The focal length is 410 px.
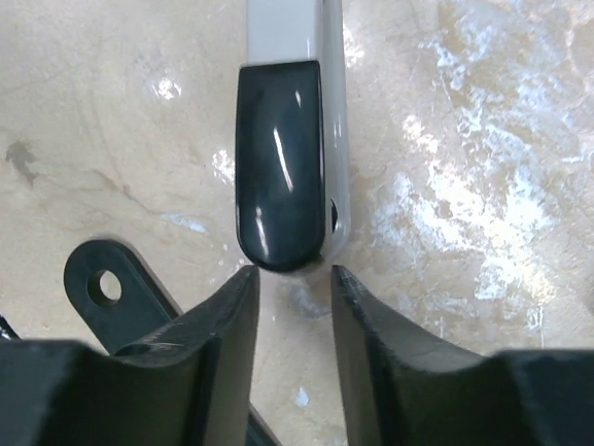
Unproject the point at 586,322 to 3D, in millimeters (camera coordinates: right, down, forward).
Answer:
(121, 42, 167)

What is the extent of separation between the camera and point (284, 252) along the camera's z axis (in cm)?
12.1

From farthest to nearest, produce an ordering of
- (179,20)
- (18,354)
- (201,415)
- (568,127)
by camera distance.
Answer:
1. (179,20)
2. (568,127)
3. (201,415)
4. (18,354)

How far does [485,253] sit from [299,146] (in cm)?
10.1

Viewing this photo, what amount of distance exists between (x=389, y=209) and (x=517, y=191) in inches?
2.05

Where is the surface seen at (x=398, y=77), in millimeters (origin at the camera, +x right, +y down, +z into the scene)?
(42, -60, 168)

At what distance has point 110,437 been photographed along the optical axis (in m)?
0.04

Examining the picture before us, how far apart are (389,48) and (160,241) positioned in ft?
0.44

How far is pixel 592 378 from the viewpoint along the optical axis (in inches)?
1.26

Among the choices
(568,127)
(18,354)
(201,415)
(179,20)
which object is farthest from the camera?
(179,20)

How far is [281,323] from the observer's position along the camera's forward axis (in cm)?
19.0

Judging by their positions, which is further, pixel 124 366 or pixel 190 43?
pixel 190 43

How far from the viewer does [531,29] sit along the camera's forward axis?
0.16 metres

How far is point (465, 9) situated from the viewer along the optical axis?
16.0 cm

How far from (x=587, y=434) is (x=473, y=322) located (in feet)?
0.52

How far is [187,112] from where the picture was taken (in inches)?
7.30

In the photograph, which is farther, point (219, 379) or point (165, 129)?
point (165, 129)

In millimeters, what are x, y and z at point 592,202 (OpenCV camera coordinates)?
(119, -8, 161)

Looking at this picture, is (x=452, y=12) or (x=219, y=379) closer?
(x=219, y=379)

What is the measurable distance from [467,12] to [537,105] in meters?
0.05

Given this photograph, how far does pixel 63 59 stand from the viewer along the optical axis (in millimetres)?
193

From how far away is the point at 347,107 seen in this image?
0.17 metres
